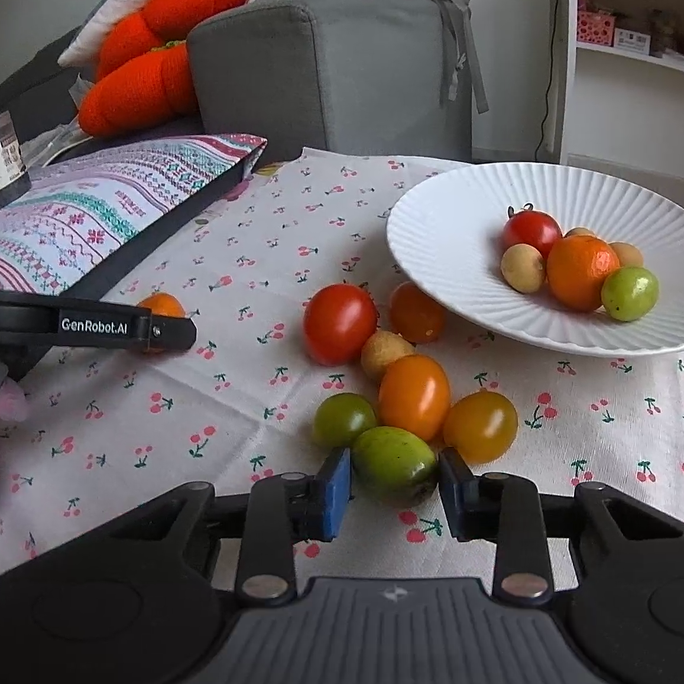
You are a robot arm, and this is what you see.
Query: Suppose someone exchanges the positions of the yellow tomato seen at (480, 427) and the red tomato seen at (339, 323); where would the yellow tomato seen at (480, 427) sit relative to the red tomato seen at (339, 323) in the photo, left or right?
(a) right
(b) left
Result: b
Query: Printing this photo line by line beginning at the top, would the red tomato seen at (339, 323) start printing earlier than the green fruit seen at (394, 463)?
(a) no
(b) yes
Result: b
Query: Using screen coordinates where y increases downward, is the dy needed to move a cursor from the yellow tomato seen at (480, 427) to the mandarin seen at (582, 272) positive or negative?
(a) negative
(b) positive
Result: a
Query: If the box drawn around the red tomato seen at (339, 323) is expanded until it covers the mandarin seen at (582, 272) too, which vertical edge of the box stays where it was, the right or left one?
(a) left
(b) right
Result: a
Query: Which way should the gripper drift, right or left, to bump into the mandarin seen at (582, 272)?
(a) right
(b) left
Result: a
